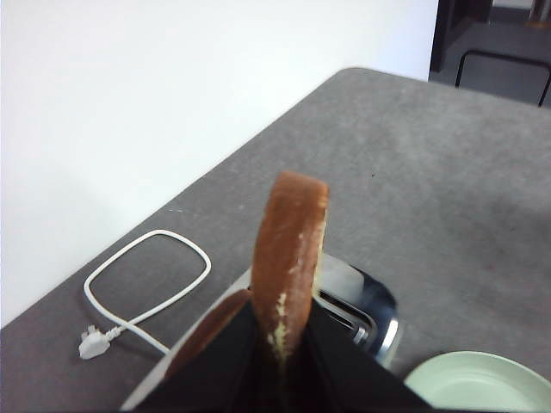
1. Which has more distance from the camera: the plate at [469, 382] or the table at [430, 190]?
table
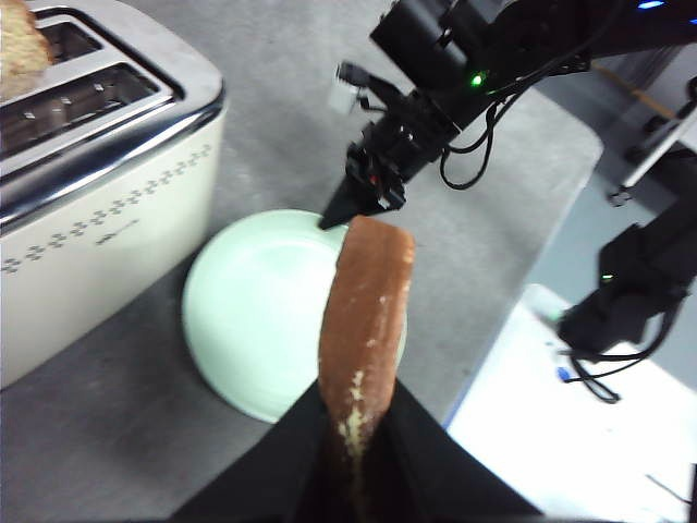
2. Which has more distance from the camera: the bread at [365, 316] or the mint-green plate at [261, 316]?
mint-green plate
